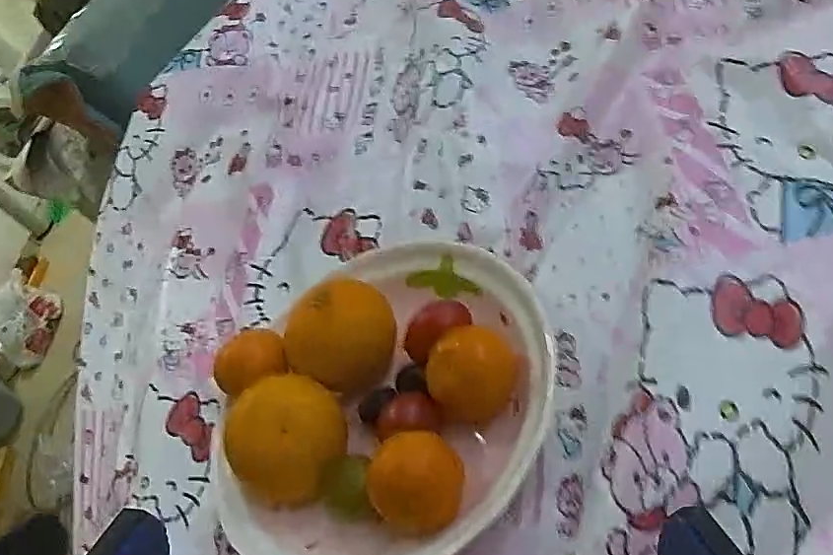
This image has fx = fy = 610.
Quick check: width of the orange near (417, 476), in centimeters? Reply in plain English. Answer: I'd say 4.2 centimetres.
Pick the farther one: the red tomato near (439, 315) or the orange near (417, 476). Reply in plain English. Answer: The red tomato.
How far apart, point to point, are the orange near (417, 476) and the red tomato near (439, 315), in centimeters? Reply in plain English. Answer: Roughly 9.0 centimetres in a straight line.
